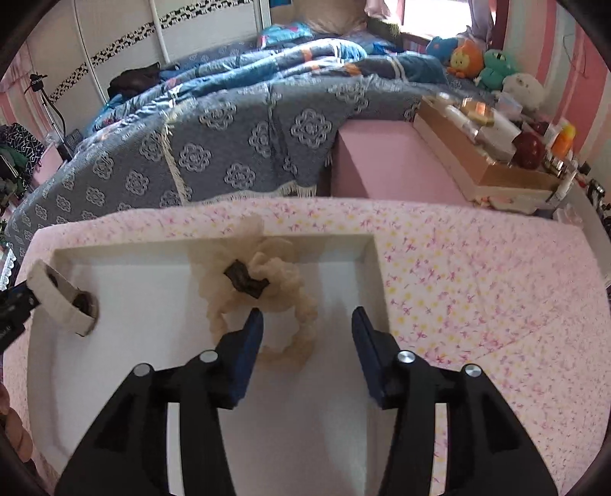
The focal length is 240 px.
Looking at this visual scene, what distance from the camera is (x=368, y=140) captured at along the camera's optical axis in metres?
0.398

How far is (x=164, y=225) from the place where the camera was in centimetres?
19.4

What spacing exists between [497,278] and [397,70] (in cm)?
68.6

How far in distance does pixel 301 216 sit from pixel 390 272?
0.082 m

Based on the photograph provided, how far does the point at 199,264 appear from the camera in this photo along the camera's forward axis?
159 mm

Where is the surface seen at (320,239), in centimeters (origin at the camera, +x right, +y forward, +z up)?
(0.9, 14.3, 0.7)

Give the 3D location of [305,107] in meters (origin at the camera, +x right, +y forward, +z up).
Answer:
(-0.002, 0.411, 0.289)

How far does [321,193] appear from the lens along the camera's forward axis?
54.6 cm

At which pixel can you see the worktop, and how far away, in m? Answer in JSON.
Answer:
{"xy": [477, 275], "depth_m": 0.154}

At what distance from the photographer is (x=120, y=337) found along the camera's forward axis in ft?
0.449

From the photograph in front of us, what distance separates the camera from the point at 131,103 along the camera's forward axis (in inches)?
36.31

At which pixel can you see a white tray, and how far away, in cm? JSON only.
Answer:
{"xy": [160, 251], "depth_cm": 15.5}

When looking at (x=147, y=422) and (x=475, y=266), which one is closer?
(x=147, y=422)

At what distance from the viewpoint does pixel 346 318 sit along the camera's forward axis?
0.473 ft

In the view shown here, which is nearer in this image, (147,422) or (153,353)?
(147,422)

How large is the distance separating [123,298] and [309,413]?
0.564 ft

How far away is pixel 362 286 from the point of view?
0.150 metres

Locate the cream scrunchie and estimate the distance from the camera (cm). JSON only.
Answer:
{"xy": [264, 289], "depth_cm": 14.0}

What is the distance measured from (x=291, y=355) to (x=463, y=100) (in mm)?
513

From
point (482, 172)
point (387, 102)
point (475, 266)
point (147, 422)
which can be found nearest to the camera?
point (147, 422)
